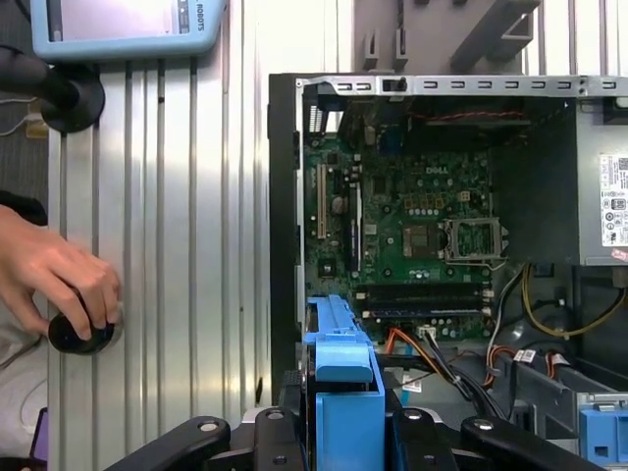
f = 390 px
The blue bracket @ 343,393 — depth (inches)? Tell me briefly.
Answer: From the viewpoint of this photo, the blue bracket @ 343,393 is 4.8in away.
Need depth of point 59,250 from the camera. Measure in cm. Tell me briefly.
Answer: The z-distance from the camera to point 59,250 is 42.3cm.
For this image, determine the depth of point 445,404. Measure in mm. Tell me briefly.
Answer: The range from the camera to point 445,404 is 470mm.
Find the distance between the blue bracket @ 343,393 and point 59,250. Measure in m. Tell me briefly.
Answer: The real-world distance between the blue bracket @ 343,393 and point 59,250 is approximately 0.417m.
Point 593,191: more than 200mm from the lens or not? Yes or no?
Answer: Yes.
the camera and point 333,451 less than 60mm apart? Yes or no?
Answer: No.
